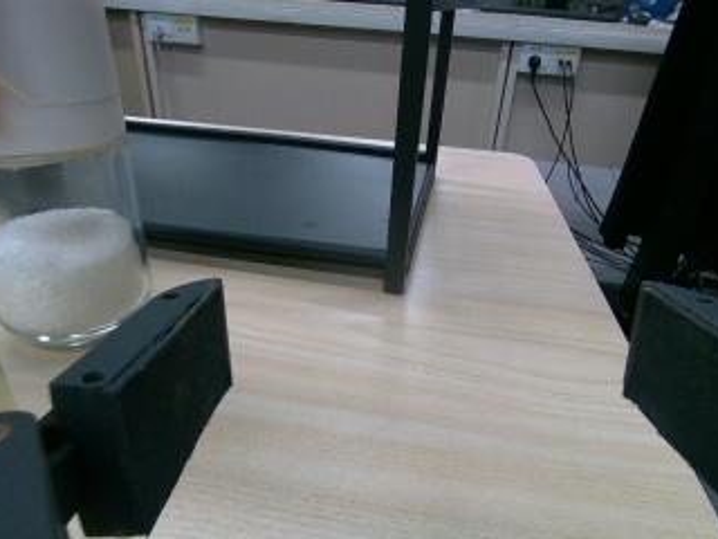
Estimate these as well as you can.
**Compare pixel [360, 504] with the rack at [409, 178]: which one is closer to the camera?**
pixel [360, 504]

**From the camera, how far is pixel [494, 495], in centimetres?**
15.0 centimetres

**Which would the camera see as farther away: pixel [117, 93] or pixel [490, 517]?**
pixel [117, 93]

